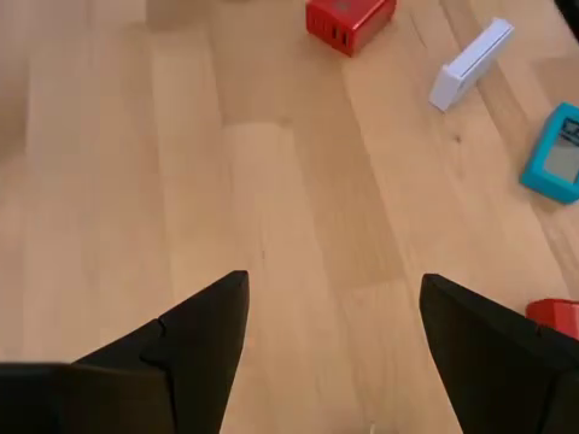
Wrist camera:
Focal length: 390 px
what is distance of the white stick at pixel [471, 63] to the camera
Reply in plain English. The distance between the lens and the white stick at pixel [471, 63] is 0.251 metres.
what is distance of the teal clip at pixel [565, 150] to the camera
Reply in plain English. The distance between the lens and the teal clip at pixel [565, 150] is 0.252 metres.
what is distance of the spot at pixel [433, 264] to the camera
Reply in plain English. The distance between the lens and the spot at pixel [433, 264] is 0.240 metres.
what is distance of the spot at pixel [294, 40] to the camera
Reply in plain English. The distance between the lens and the spot at pixel [294, 40] is 0.307 metres.
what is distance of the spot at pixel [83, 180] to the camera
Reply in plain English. The distance between the lens and the spot at pixel [83, 180] is 0.269 metres.
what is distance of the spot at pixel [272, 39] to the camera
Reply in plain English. The distance between the lens and the spot at pixel [272, 39] is 0.308 metres.
